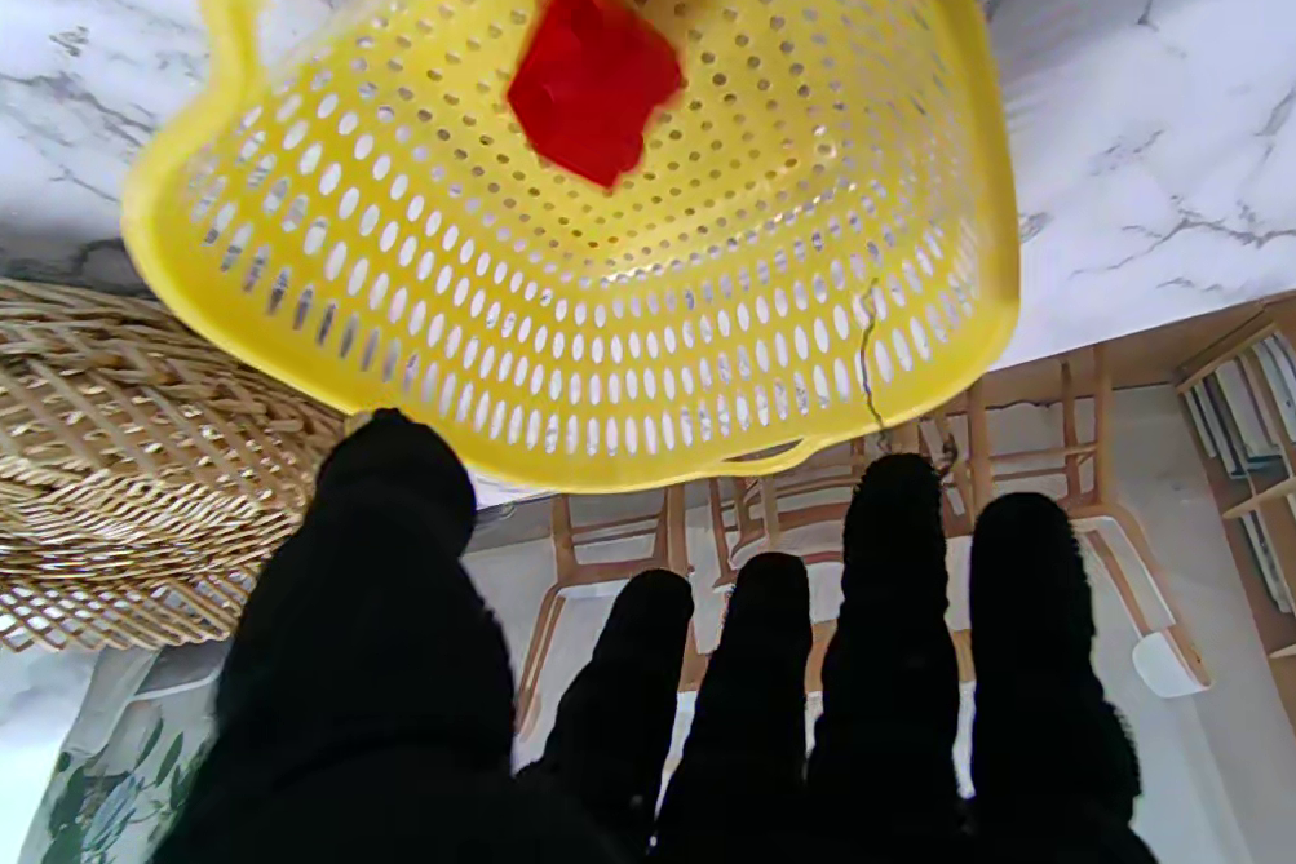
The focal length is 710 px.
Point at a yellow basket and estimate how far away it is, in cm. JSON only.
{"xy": [666, 331], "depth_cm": 23.6}
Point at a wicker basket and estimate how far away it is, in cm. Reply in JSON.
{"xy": [109, 453], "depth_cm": 20.7}
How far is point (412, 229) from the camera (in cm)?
19.1
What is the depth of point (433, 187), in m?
0.190
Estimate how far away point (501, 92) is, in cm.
17.5
